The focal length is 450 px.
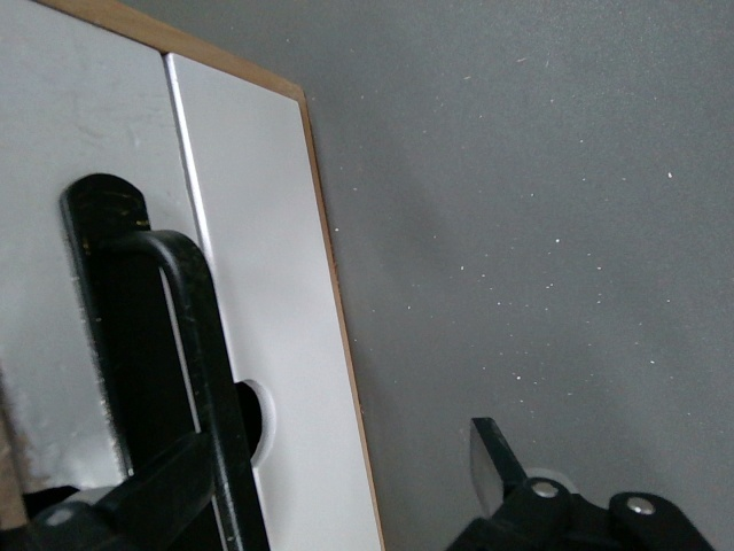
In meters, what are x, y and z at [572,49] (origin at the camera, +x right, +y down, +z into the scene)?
(0.103, -0.117, 0.224)

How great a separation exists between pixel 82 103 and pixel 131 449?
0.11 metres

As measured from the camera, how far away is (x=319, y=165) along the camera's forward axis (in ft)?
0.94

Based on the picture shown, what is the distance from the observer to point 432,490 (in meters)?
0.29

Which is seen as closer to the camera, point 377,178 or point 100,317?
point 100,317

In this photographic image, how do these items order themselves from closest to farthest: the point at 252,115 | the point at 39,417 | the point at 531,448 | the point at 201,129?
the point at 39,417 → the point at 201,129 → the point at 252,115 → the point at 531,448

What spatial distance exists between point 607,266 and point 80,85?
0.801ft

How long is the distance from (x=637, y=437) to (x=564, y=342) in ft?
0.21

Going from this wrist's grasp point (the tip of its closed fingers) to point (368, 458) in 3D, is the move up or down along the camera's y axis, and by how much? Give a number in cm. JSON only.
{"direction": "down", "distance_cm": 6.1}

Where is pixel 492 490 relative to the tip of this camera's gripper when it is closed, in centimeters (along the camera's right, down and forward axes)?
(4.4, -0.4, -4.2)

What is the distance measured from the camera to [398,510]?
1.007 feet

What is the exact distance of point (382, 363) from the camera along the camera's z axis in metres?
0.29

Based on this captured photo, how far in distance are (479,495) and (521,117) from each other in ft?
0.62

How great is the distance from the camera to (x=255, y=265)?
21.1cm

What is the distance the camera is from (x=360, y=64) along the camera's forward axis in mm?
267

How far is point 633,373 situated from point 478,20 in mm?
208

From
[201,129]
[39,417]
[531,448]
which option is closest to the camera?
[39,417]

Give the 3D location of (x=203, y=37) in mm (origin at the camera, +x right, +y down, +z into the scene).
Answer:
(-116, -169, 306)

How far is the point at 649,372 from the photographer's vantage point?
234 millimetres

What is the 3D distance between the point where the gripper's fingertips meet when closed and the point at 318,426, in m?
0.09

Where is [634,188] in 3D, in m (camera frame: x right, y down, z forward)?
(0.134, -0.046, 0.223)

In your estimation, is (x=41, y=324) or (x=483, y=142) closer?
(x=41, y=324)

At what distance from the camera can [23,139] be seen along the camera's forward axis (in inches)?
4.99

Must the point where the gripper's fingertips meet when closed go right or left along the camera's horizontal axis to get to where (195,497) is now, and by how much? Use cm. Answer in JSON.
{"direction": "left", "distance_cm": 4.4}

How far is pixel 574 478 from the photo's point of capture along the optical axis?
25.8 cm

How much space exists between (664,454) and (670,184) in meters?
0.14

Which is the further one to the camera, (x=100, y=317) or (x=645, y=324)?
(x=645, y=324)
